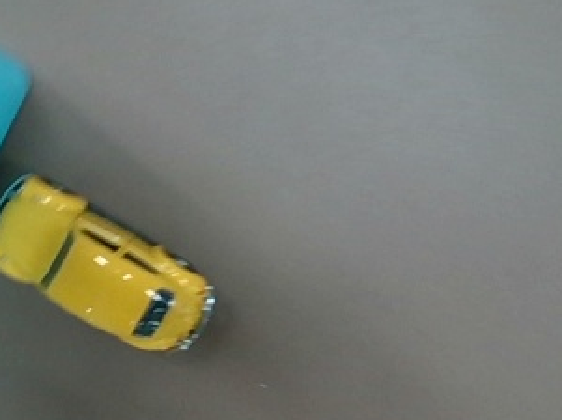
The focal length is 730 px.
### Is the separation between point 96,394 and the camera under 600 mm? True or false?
True

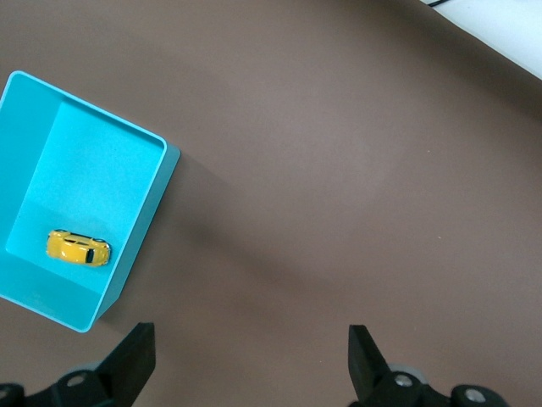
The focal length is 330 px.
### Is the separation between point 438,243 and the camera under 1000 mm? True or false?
True

